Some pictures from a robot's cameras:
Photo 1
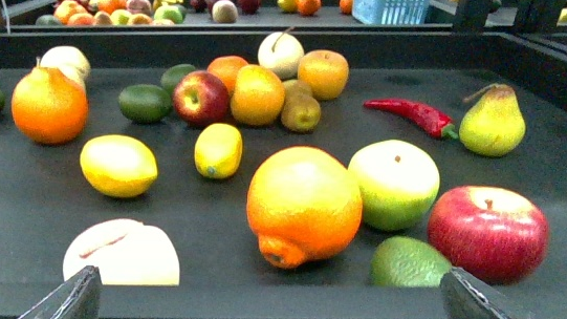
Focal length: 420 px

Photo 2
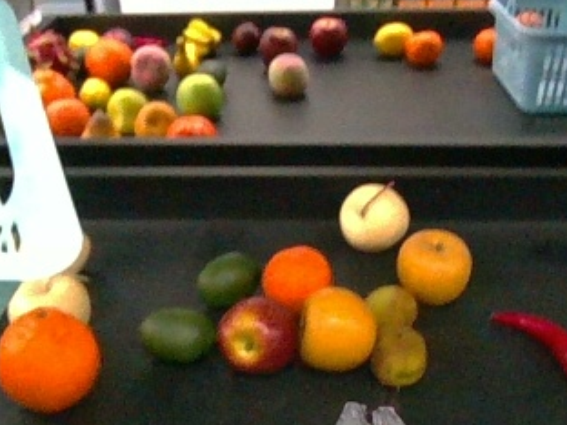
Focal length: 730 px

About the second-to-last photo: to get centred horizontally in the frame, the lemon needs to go right.
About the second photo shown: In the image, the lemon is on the right.
